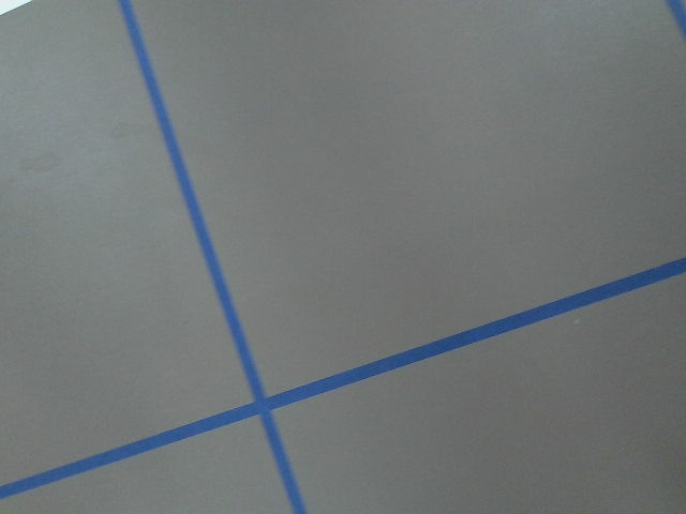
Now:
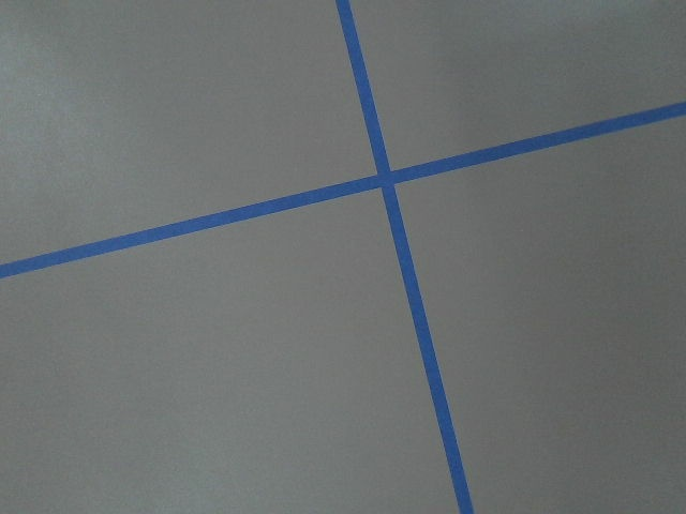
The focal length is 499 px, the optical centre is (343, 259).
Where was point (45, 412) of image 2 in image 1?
out of view
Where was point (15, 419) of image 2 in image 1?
out of view
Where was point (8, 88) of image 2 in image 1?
out of view
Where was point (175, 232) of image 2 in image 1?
[53, 476]
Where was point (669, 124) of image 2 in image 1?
[518, 333]
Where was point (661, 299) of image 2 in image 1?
out of view
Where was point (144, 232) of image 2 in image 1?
[27, 477]
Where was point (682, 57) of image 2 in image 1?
[525, 260]
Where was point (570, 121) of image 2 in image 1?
[415, 338]
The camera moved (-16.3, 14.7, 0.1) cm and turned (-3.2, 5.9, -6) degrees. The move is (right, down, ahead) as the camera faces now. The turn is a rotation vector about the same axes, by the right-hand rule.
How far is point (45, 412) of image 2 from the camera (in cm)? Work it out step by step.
Same point in image 1: out of view, so can't triangulate
Depth by eye ~ 38.2 cm
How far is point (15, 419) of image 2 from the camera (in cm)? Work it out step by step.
Same point in image 1: out of view, so can't triangulate
Depth by eye ~ 38.2 cm
